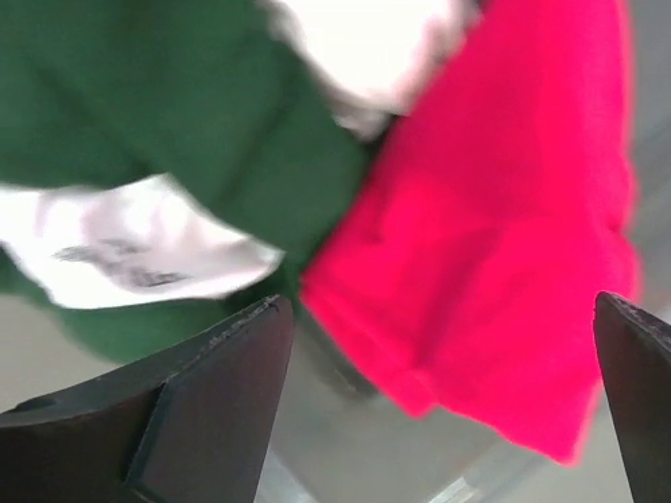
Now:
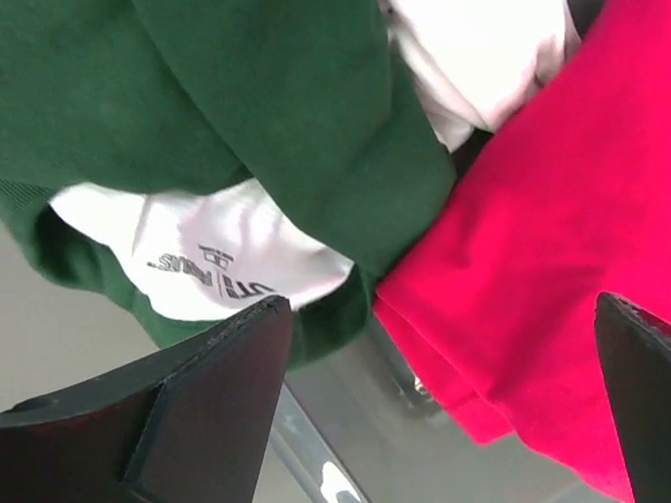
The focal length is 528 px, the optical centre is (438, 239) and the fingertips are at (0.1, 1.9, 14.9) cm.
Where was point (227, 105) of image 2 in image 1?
[114, 99]
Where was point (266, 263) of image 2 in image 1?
[182, 254]
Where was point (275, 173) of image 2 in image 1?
[180, 163]
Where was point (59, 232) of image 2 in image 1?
out of view
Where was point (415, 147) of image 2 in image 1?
[317, 133]
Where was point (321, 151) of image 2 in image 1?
[220, 140]
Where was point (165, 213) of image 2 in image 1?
[66, 209]
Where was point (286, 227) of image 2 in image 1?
[201, 218]
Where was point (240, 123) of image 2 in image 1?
[130, 116]
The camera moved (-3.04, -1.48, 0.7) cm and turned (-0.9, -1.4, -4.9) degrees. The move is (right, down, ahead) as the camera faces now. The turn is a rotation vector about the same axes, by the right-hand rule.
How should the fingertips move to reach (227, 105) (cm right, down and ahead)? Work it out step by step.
Match in image 1: (114, 99)
Lens distortion: small
Without the rotation = (114, 99) rotated by (0.9, 1.4, 4.9) degrees = (143, 66)
Parallax in x = 143 - 227 = -84 px
Pixels from centre = 143 - 438 = -295 px
Depth = (focal length * move right - pixels from centre * move ahead) / parallax = (528 * (-3.04) - (-295) * 0.7) / (-84) = (-1605.12 - (-206.5)) / (-84) = -1398.62 / (-84) = 16.7 cm
Right of the camera = (x - centre x) * depth / focal length = (227 - 438) * 16.7 / 528 = -6.7 cm
Down from the camera = (y - centre y) * depth / focal length = (105 - 239) * 16.7 / 528 = -4.2 cm
Offset = (right, down, depth) - fingertips = (-6.7, -4.2, 16.7) - (0.1, 1.9, 14.9) = (-6.8, -6.1, 1.8) cm
Would closing now pinch that exact spot? no
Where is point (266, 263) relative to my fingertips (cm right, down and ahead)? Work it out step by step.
Match in image 1: (182, 254)
Lens distortion: small
Without the rotation = (182, 254) rotated by (0.9, 1.4, 4.9) degrees = (198, 224)
Parallax in x = 198 - 266 = -68 px
Pixels from centre = 198 - 438 = -240 px
Depth = (focal length * move right - pixels from centre * move ahead) / parallax = (528 * (-3.04) - (-240) * 0.7) / (-68) = (-1605.12 - (-168)) / (-68) = -1437.12 / (-68) = 21.1 cm
Right of the camera = (x - centre x) * depth / focal length = (266 - 438) * 21.1 / 528 = -6.9 cm
Down from the camera = (y - centre y) * depth / focal length = (263 - 239) * 21.1 / 528 = 1.0 cm
Offset = (right, down, depth) - fingertips = (-6.9, 1.0, 21.1) - (0.1, 1.9, 14.9) = (-7.0, -0.9, 6.2) cm
Would closing now pinch that exact spot? no
